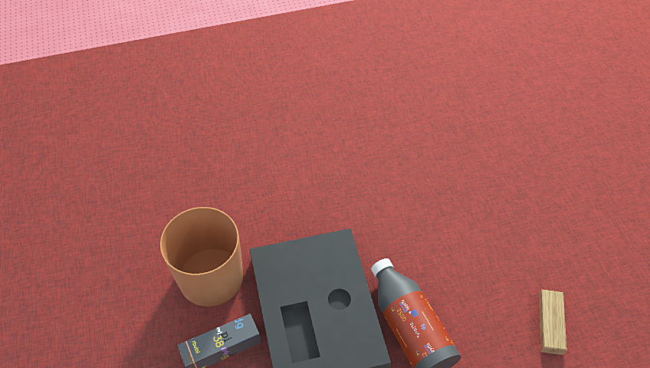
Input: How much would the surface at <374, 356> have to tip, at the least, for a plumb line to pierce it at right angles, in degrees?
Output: 0
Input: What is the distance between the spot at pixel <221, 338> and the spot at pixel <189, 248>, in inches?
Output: 6.2
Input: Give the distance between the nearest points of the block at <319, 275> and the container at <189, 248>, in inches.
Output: 0.6
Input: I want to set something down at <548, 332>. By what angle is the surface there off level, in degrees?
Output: 2
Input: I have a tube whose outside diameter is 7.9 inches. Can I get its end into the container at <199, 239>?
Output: No.
